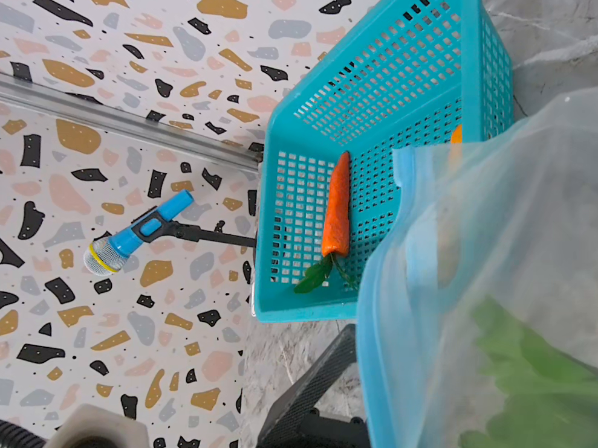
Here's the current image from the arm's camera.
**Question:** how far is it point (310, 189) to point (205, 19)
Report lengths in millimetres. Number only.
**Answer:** 241

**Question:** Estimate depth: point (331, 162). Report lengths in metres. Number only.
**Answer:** 0.583

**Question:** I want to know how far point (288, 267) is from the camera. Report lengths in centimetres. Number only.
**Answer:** 53.4

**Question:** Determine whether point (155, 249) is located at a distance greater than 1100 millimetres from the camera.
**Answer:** no

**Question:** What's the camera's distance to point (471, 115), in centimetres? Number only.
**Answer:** 25.1

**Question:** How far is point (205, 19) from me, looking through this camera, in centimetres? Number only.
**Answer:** 59.1

